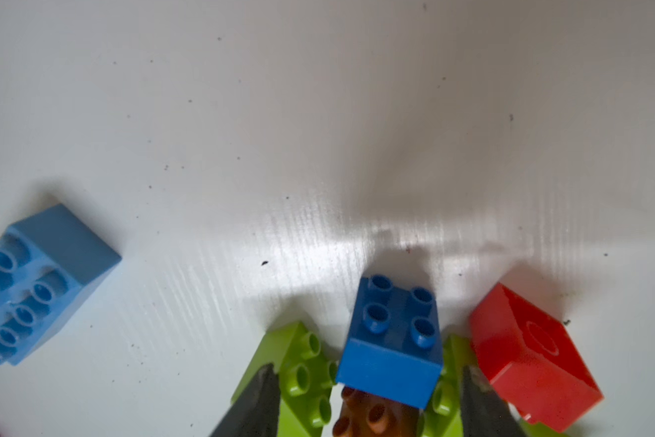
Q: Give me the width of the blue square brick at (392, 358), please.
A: around 0.031 m
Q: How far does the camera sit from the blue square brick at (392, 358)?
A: around 0.107 m
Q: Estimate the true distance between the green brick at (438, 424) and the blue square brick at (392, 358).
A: around 0.036 m
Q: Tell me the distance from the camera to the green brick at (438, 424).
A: around 0.121 m
